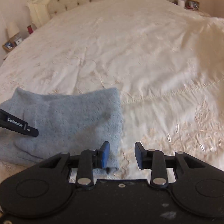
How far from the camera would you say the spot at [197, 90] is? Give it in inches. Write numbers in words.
ten inches
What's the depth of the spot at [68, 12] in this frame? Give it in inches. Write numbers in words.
forty-four inches
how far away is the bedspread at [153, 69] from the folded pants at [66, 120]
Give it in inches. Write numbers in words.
ten inches
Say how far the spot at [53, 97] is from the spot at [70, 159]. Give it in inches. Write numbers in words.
eleven inches
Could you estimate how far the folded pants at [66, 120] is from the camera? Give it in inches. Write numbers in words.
eleven inches
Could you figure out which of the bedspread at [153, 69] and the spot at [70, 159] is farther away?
the bedspread at [153, 69]
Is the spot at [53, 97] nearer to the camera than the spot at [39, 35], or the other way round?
the spot at [53, 97]
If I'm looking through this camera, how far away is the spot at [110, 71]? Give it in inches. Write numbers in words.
fourteen inches
